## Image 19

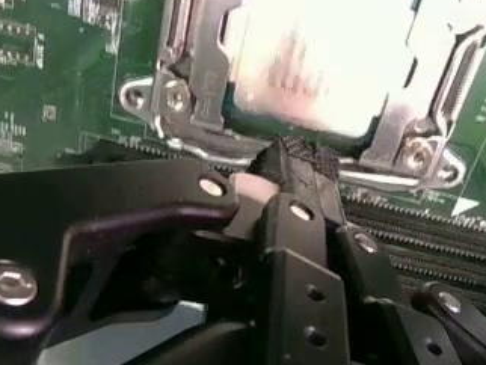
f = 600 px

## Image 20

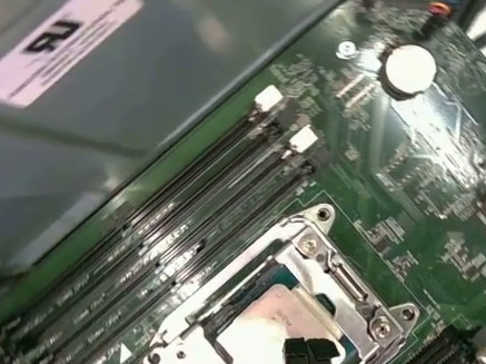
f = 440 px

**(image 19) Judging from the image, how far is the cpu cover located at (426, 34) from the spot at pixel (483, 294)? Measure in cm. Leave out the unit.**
8.9

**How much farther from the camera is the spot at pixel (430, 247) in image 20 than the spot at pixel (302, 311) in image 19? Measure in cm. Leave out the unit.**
9.6

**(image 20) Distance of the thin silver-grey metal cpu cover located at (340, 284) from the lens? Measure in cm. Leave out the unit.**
17.9

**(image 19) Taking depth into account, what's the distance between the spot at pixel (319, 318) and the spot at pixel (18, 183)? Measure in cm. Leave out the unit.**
4.7

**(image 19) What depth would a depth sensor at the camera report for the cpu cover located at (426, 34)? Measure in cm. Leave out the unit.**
15.2

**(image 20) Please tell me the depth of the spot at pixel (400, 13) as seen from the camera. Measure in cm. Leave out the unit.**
18.2

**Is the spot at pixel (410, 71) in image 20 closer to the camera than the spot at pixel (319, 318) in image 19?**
no

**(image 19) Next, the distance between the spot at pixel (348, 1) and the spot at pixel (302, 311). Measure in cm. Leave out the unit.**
9.2

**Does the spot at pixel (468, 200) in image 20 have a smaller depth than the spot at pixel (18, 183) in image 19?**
no

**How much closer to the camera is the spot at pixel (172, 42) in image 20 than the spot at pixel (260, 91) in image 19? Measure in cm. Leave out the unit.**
5.2

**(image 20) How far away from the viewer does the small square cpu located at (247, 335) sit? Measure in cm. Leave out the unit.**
17.9

